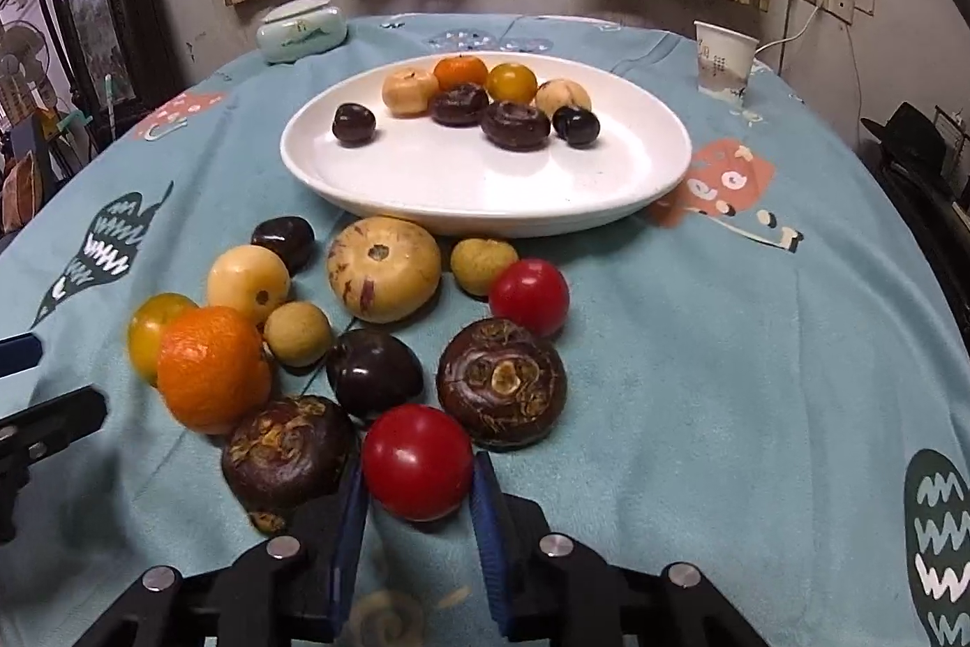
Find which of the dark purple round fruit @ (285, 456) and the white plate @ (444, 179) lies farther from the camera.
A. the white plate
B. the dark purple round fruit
A.
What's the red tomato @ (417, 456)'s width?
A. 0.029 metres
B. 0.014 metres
A.
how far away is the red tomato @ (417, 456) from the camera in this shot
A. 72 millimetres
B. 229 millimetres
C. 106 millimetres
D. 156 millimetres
C.
